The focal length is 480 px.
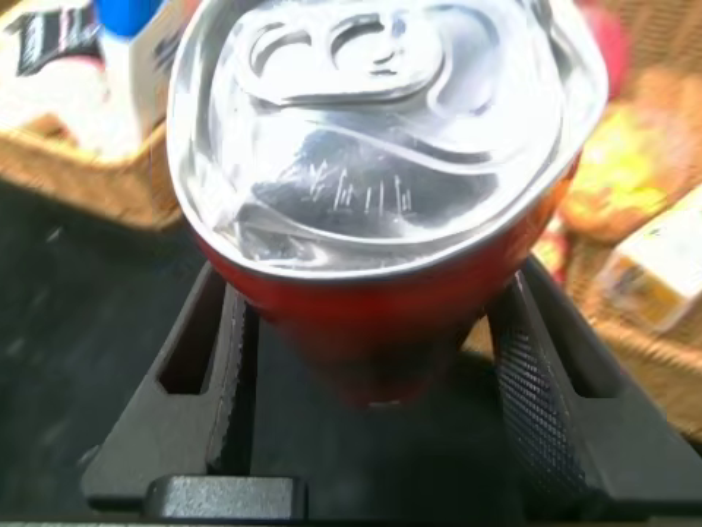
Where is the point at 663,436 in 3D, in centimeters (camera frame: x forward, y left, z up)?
(8.5, -5.5, -3.1)

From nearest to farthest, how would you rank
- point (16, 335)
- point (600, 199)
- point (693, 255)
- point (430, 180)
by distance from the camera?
1. point (430, 180)
2. point (693, 255)
3. point (600, 199)
4. point (16, 335)

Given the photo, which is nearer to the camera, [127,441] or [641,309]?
[127,441]

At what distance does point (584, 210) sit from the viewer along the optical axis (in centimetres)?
26.8

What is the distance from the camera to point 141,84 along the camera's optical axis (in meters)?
0.28

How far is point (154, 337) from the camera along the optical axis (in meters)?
0.29

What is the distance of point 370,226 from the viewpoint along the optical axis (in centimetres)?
7.7

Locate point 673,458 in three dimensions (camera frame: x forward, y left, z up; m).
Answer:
(0.081, -0.055, -0.033)

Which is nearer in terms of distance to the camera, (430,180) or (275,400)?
(430,180)

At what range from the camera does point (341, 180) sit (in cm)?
8.0

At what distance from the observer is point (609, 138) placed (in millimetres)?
273

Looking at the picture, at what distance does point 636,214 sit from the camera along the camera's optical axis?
0.26 m

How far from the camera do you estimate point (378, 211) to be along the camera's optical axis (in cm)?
7.8

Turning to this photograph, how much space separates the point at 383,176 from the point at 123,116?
268 mm

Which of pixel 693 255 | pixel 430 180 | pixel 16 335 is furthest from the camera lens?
pixel 16 335

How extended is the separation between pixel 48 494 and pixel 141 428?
8.80 inches

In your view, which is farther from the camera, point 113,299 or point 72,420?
point 113,299

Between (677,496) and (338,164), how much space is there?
3.00 inches

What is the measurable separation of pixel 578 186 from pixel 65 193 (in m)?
0.36

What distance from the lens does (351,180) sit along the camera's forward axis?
8.0 centimetres

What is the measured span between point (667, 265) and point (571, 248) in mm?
64

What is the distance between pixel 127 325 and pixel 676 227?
322 mm

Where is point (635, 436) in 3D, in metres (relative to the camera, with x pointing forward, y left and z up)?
(0.085, -0.050, -0.031)
